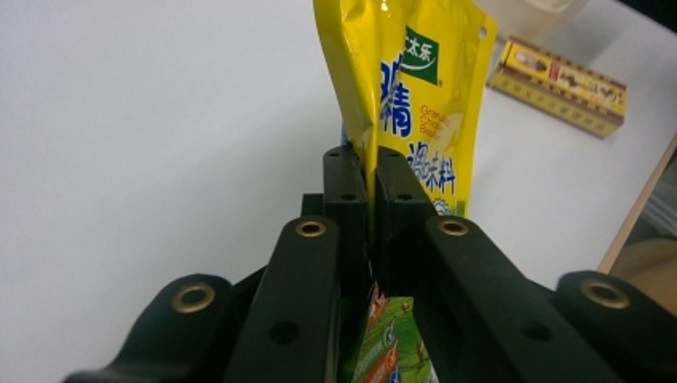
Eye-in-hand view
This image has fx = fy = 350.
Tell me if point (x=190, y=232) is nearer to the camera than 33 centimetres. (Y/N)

Y

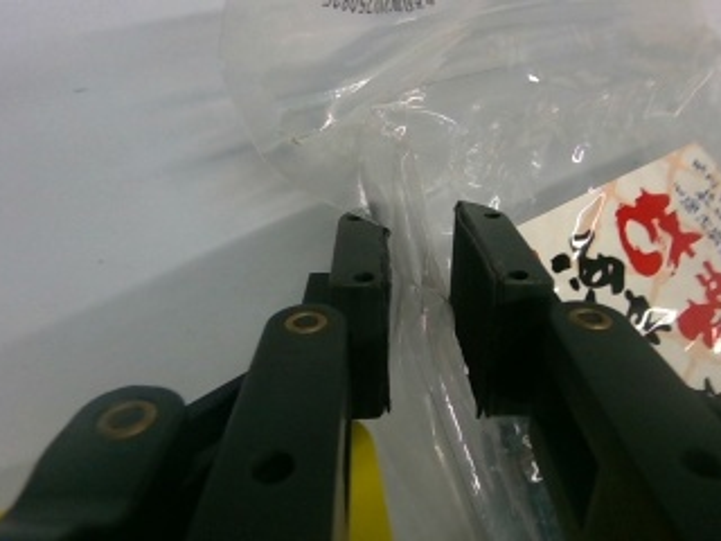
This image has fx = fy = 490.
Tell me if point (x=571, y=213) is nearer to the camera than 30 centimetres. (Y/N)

Y

